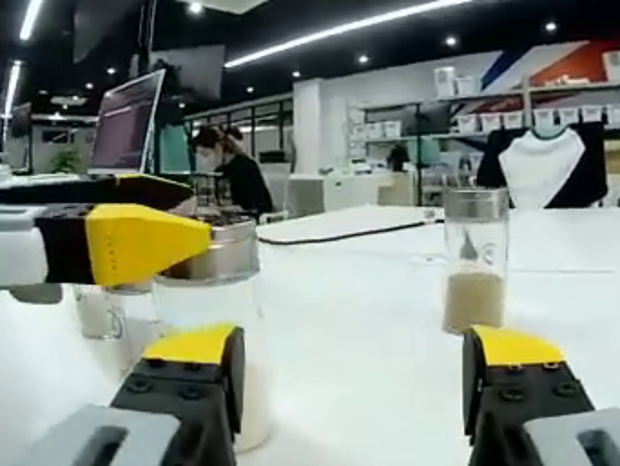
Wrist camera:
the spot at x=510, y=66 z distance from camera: 443.8 cm
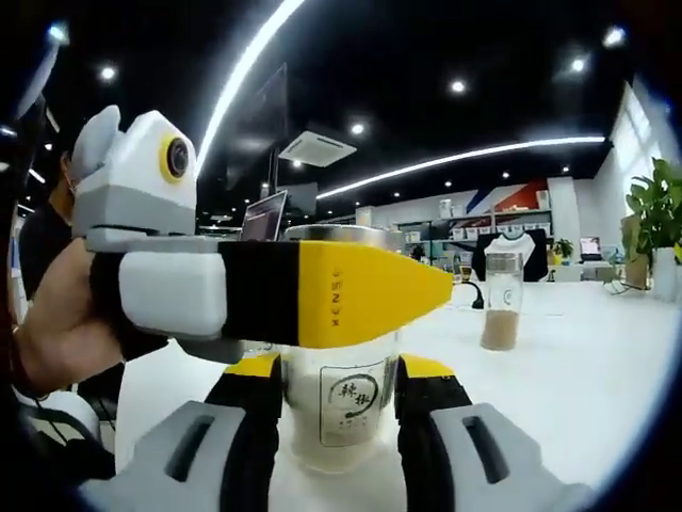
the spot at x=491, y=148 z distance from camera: 265.1 cm
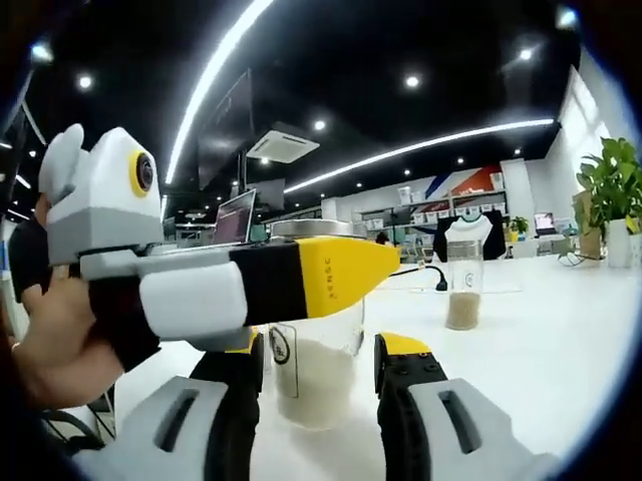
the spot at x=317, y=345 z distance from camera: 9.5 cm
